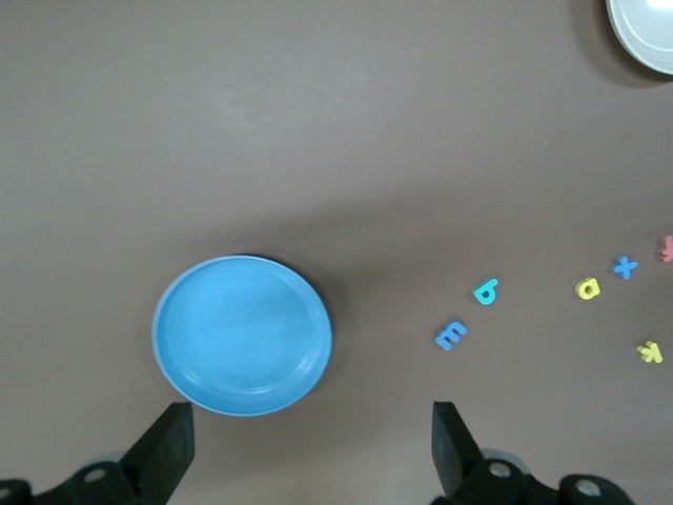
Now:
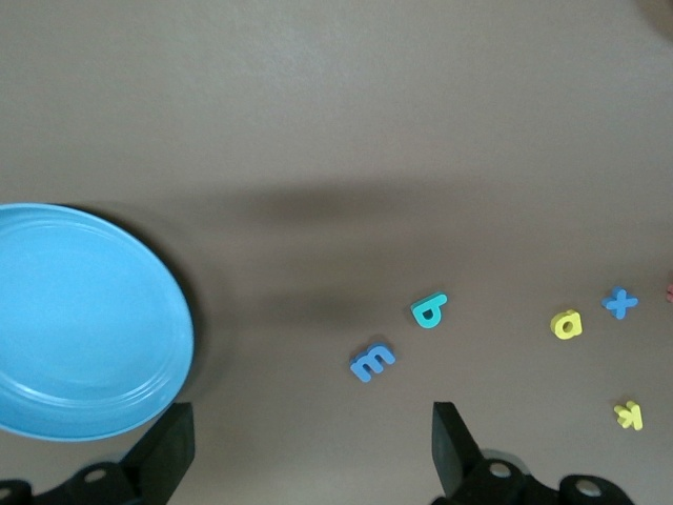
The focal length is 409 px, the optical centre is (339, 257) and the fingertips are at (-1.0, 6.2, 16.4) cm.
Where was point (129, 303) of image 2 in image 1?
[282, 314]
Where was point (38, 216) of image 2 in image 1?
[224, 264]
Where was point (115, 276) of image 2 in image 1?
[272, 297]
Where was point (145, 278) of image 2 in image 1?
[291, 294]
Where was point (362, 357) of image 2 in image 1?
[443, 331]
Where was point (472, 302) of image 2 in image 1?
[516, 281]
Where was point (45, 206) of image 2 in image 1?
[228, 257]
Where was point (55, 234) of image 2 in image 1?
[233, 274]
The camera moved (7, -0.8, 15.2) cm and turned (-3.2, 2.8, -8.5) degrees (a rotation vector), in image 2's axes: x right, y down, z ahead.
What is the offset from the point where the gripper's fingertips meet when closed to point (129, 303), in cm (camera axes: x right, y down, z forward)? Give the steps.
Same point in image 1: (282, 314)
Lens distortion: small
Without the rotation = (282, 314) rotated by (3.2, -2.8, 8.5) degrees = (256, 281)
Parallax in x = 256 − 129 = 127 px
Pixels from centre = 256 − 339 = -83 px
Depth = (focal length × move right − pixels from centre × move ahead) / parallax = (409 × 7 − (-83) × 15.2) / 127 = (2863 − (-1261.6)) / 127 = 4124.6 / 127 = 32.5 cm
Right of the camera ≈ -16.9 cm
Down from the camera ≈ 3.7 cm
From the fingertips = (right, down, depth) − fingertips = (-16.9, 3.7, 32.5) − (-1.0, 6.2, 16.4) = (-15.9, -2.5, 16.1) cm
Is that point where the fingertips would close? no
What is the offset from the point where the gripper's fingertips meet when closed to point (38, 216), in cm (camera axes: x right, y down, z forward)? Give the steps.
Same point in image 1: (224, 264)
Lens distortion: small
Without the rotation = (224, 264) rotated by (3.2, -2.8, 8.5) degrees = (204, 222)
Parallax in x = 204 − 38 = 166 px
Pixels from centre = 204 − 339 = -135 px
Depth = (focal length × move right − pixels from centre × move ahead) / parallax = (409 × 7 − (-135) × 15.2) / 166 = (2863 − (-2052)) / 166 = 4915 / 166 = 29.6 cm
Right of the camera ≈ -22.1 cm
Down from the camera ≈ -3.0 cm
From the fingertips = (right, down, depth) − fingertips = (-22.1, -3.0, 29.6) − (-1.0, 6.2, 16.4) = (-21.1, -9.2, 13.2) cm
Is that point where the fingertips would close? no
